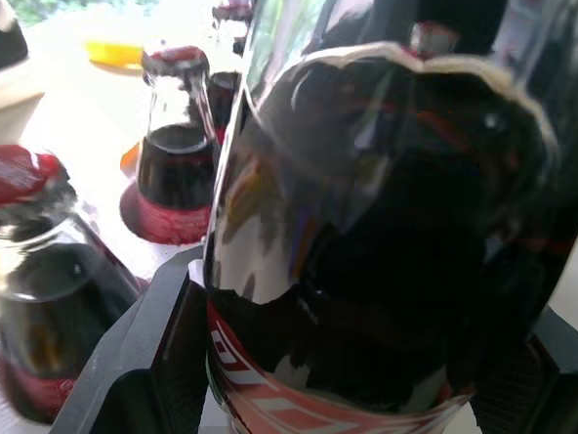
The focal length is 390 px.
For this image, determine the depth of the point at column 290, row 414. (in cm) Around 6.0 cm.
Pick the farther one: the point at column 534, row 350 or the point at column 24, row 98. The farther one is the point at column 24, row 98.
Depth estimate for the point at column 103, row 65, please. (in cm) Roughly 50.5 cm.
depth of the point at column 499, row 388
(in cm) Close to 6.7 cm.
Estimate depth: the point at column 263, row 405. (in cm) I'd estimate 6.2 cm.
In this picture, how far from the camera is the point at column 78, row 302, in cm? It's 11.6 cm away.
